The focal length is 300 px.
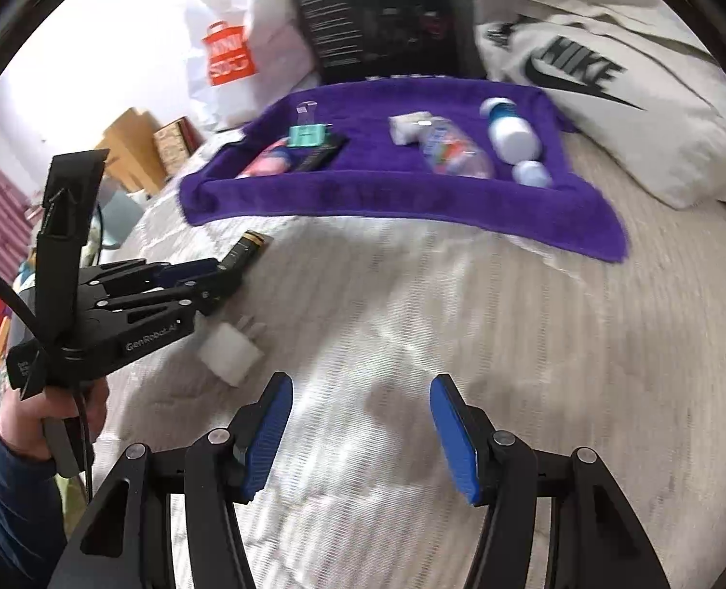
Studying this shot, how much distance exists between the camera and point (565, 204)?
14.4 centimetres

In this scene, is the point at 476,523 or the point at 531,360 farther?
the point at 531,360

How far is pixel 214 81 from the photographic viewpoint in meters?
0.319

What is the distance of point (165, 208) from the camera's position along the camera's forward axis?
1.120ft

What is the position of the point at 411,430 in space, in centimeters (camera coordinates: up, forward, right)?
(-6.8, 13.6, 2.5)

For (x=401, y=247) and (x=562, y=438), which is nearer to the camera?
(x=562, y=438)

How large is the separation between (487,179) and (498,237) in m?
0.042

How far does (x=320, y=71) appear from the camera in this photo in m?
0.355

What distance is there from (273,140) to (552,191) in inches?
12.34

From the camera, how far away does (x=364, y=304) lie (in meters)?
0.182

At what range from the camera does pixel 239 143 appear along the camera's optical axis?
28.0 centimetres

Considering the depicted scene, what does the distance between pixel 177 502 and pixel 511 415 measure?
21.7 centimetres

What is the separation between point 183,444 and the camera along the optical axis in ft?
0.517

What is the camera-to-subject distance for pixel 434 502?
11.4 cm

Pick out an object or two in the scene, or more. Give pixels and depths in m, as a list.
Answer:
- box [244, 250]: 0.220 m
- white charger plug [230, 349]: 0.160 m

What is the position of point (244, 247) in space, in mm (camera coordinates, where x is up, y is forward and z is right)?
(38, 221, -94)

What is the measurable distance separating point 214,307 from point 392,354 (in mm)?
138

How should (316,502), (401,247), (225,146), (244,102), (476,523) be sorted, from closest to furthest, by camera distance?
(476,523)
(316,502)
(401,247)
(225,146)
(244,102)
